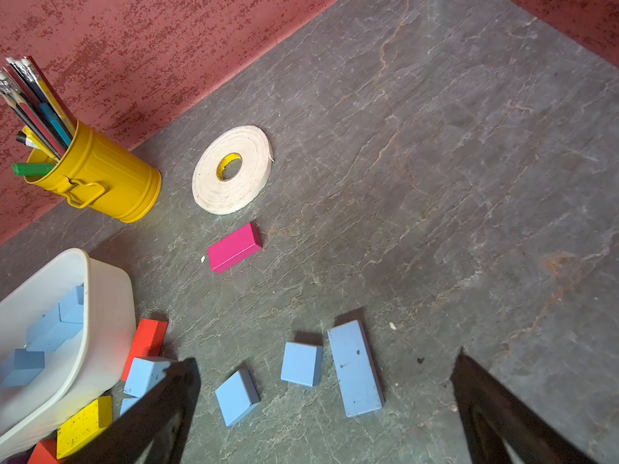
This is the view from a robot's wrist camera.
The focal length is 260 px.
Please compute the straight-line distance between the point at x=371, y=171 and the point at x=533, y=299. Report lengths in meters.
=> ~0.171 m
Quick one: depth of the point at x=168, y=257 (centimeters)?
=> ~35.4 cm
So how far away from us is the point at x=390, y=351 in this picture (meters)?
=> ~0.211 m
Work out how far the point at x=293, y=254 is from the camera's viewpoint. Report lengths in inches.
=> ~11.0 in
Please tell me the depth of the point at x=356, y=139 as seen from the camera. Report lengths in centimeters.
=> ~29.8 cm
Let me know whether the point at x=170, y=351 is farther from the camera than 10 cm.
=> yes
